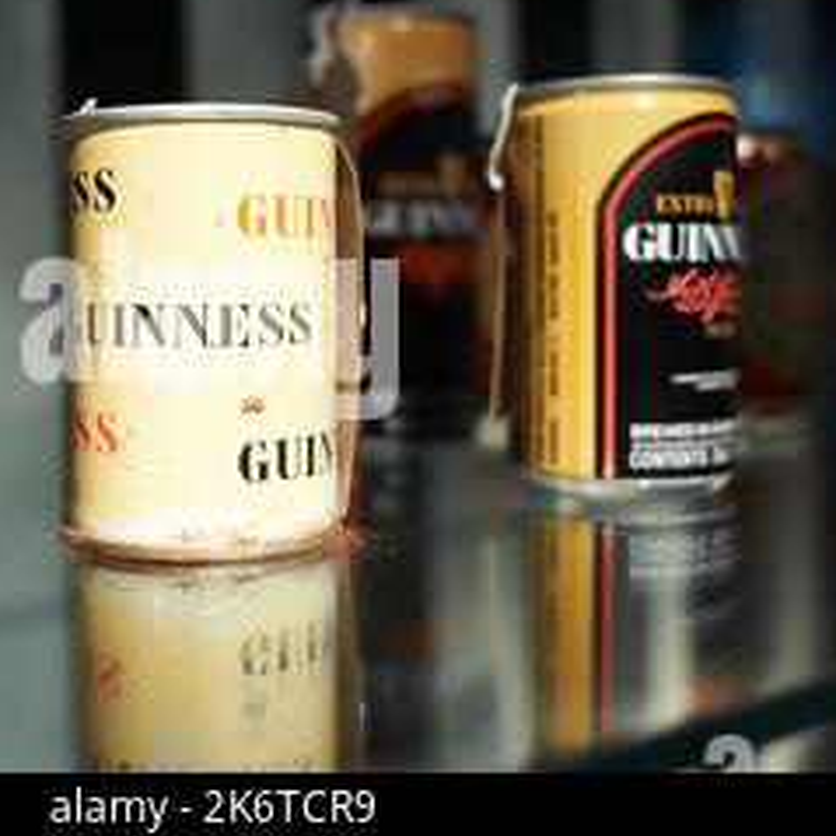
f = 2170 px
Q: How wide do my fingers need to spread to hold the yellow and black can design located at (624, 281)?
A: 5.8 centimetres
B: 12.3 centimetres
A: A: 5.8 centimetres
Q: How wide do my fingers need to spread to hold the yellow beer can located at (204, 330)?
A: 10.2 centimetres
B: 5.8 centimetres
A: B: 5.8 centimetres
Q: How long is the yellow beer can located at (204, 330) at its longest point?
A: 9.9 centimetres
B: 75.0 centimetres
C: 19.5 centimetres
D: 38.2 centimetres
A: A: 9.9 centimetres
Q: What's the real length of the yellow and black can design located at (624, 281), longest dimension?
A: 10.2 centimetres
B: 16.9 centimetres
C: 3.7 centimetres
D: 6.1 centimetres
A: A: 10.2 centimetres
